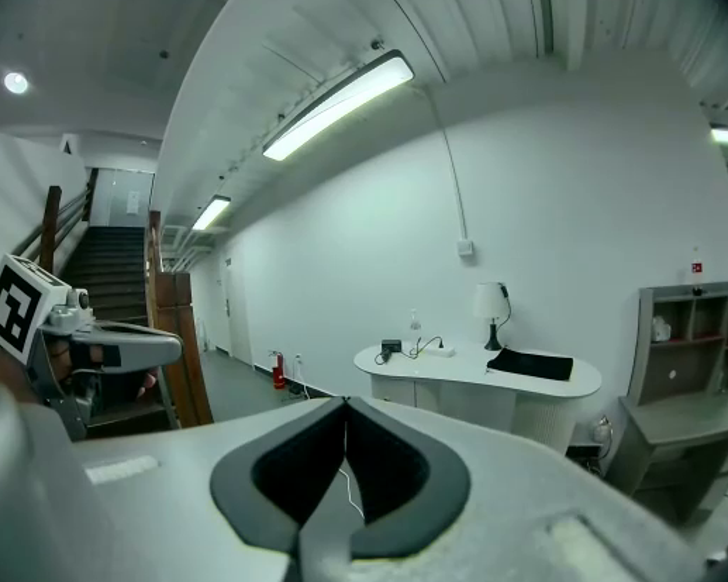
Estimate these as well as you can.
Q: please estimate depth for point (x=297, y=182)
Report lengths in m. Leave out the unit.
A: 2.09
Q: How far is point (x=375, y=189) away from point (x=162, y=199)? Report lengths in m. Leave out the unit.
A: 2.79
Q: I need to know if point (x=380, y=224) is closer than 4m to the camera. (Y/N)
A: Y
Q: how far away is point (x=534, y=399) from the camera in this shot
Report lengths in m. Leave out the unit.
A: 0.65
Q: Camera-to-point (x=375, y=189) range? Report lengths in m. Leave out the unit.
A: 1.55
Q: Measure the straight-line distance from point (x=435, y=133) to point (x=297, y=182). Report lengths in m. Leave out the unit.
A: 1.47
